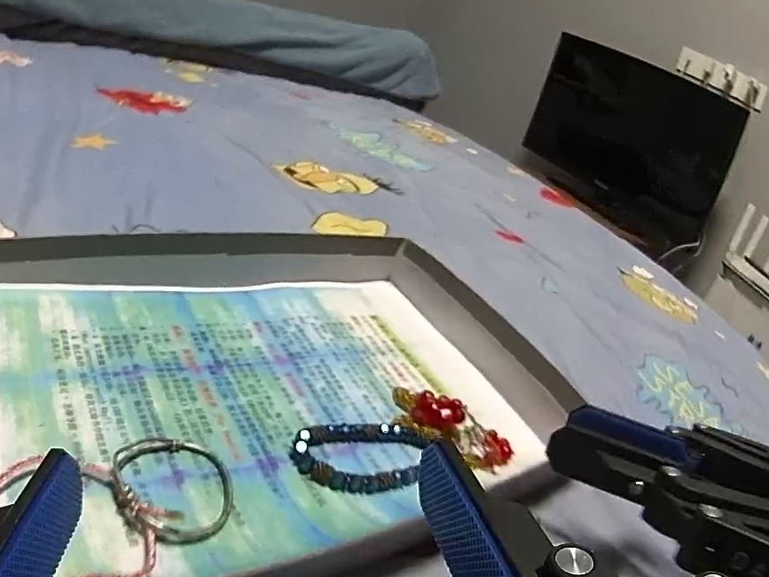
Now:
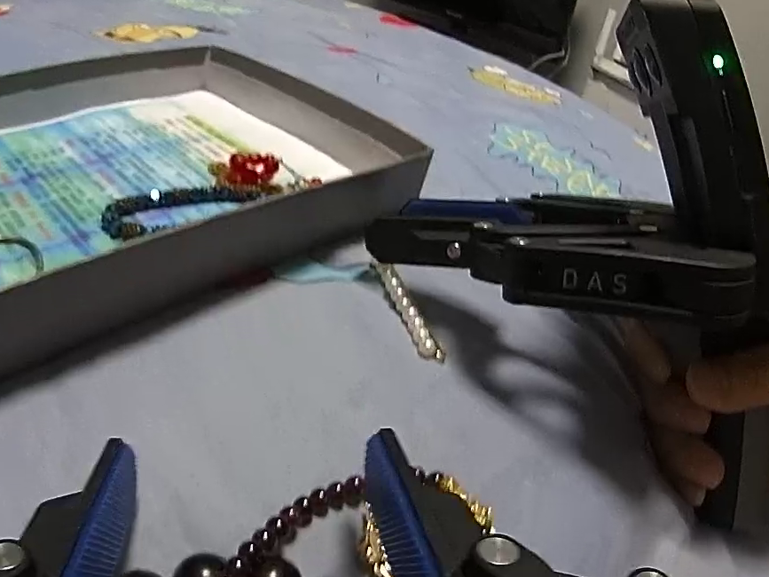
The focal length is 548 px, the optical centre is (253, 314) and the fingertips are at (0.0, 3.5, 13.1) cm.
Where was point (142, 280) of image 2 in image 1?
[346, 564]
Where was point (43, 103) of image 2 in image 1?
[233, 269]
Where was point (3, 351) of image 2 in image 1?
out of view
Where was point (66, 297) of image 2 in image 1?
out of view
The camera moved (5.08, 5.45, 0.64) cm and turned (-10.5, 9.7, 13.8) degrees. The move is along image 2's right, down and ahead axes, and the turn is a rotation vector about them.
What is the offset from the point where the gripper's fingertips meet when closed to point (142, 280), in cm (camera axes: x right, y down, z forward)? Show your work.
Same point in image 1: (346, 564)
Lens distortion: too large to triangulate
Depth by eye ≈ 17.2 cm
Right of the camera = (x - centre x) * depth / focal length = (142 - 253) * 17.2 / 548 = -3.5 cm
Down from the camera = (y - centre y) * depth / focal length = (280 - 314) * 17.2 / 548 = -1.1 cm
Offset = (right, down, depth) - fingertips = (-3.5, -1.1, 17.2) - (0.0, 3.5, 13.1) = (-3.5, -4.6, 4.1) cm
Would closing now pinch that exact spot? no
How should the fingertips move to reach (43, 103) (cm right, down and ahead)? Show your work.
Same point in image 1: (233, 269)
Lens distortion: too large to triangulate
Depth by eye ≈ 29.7 cm
Right of the camera ≈ -12.8 cm
Down from the camera ≈ -12.8 cm
Offset = (right, down, depth) - fingertips = (-12.8, -12.8, 29.7) - (0.0, 3.5, 13.1) = (-12.8, -16.3, 16.6) cm
Would closing now pinch that exact spot? no
